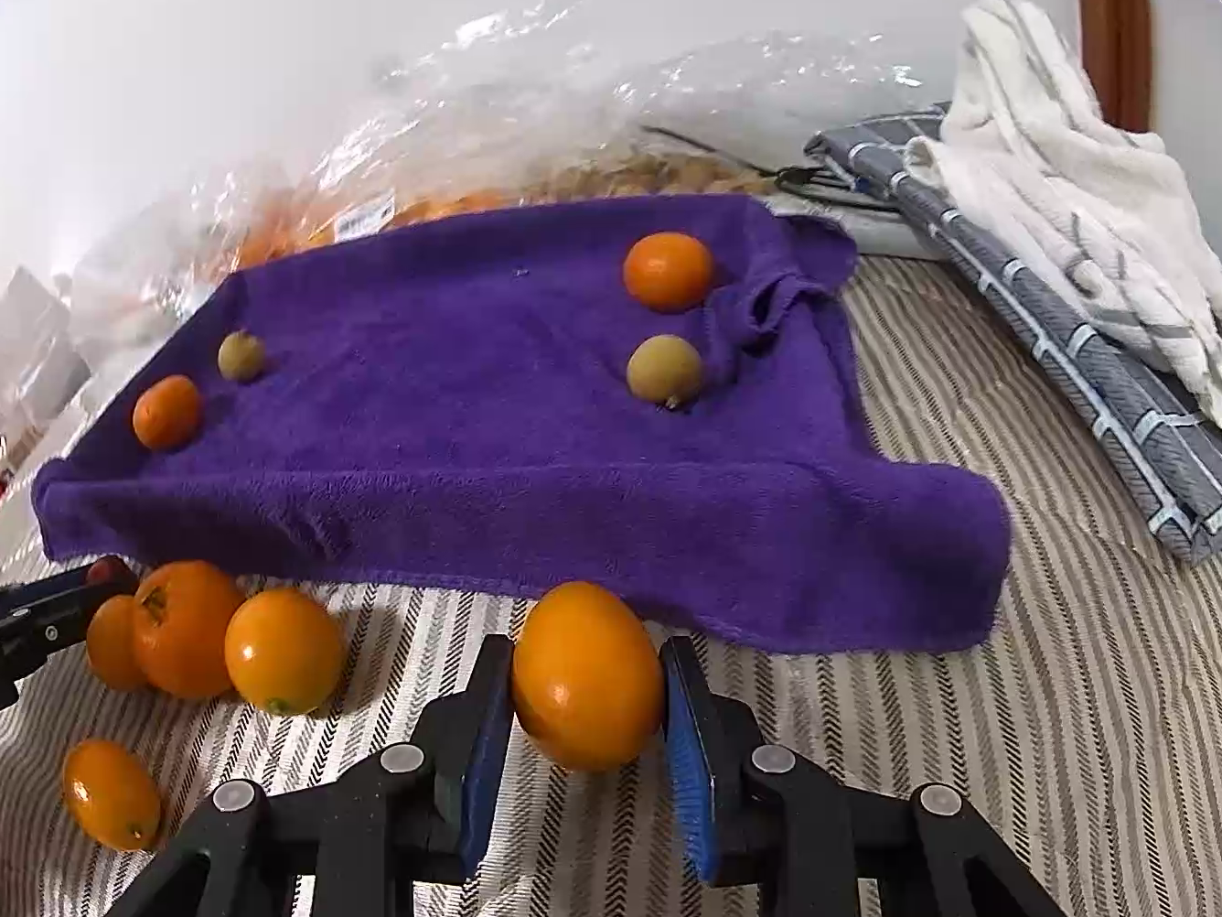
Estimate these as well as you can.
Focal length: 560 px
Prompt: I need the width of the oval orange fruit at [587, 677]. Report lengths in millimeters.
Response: 29 mm

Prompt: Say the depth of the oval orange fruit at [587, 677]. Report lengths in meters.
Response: Maybe 0.10 m.

